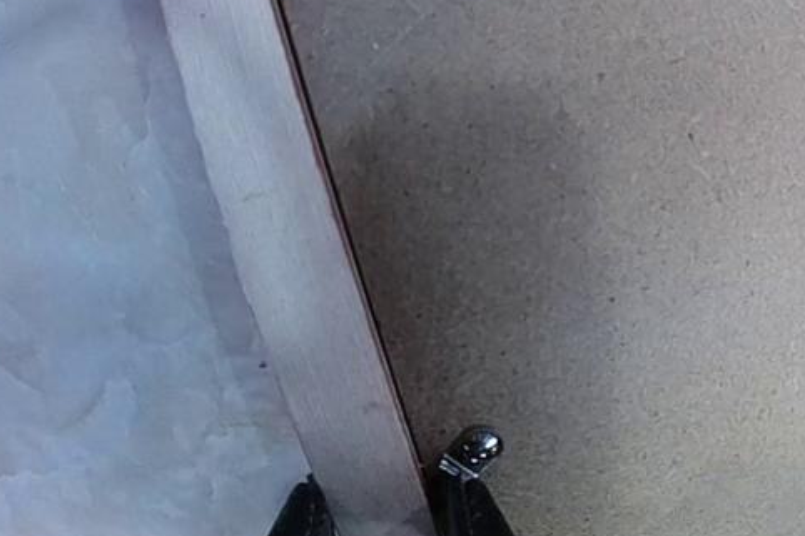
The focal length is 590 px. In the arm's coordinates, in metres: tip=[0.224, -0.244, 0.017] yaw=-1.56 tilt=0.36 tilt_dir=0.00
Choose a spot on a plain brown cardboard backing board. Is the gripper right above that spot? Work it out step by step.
Plain brown cardboard backing board: pixel (603, 45)
Spot straight below the gripper: (387, 506)
Error right in the picture ≈ 0.035 m
Error up in the picture ≈ 0.077 m
Picture right, in the arm's axes = (cos(yaw), sin(yaw)) = (cos(-1.56), sin(-1.56)) = (0.011, -1.000)
Picture up, in the arm's axes = (-sin(yaw), cos(yaw)) = (1.000, 0.011)
Move = error right × picture right + error up × picture up = 0.035 × (0.011, -1.000) + 0.077 × (1.000, 0.011) = (0.077, -0.034) m
Target = tip + move = (0.224, -0.244) + (0.077, -0.034) = (0.301, -0.278) m
Length of the move = √(0.077² + (-0.034)²) = 0.084 m
Lined up (within 0.02 m)? 0.084 ≥ 0.02, so no
